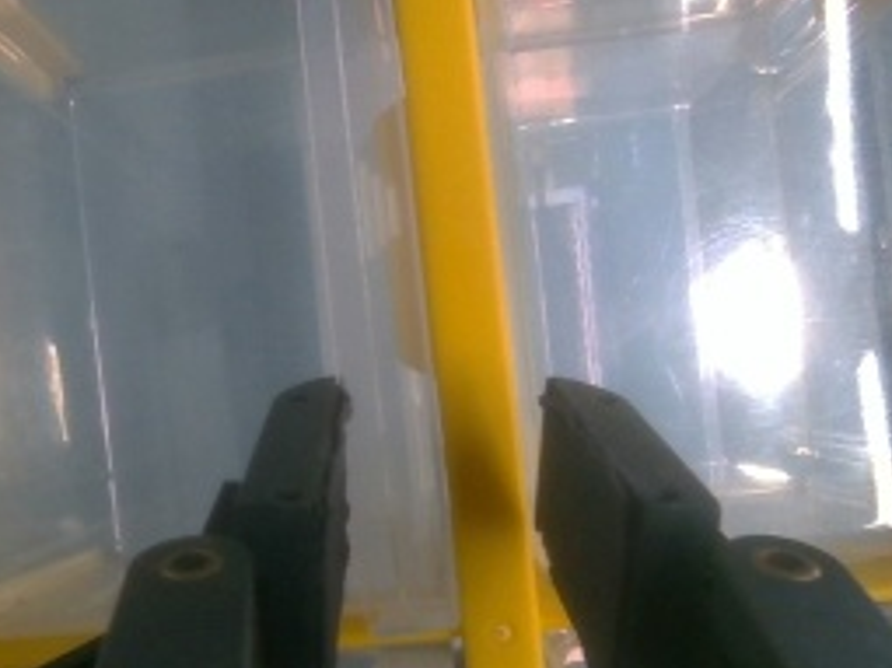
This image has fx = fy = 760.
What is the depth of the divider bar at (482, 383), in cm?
11.8
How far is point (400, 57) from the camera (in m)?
0.114
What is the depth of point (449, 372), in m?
0.113
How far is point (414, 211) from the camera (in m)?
0.115
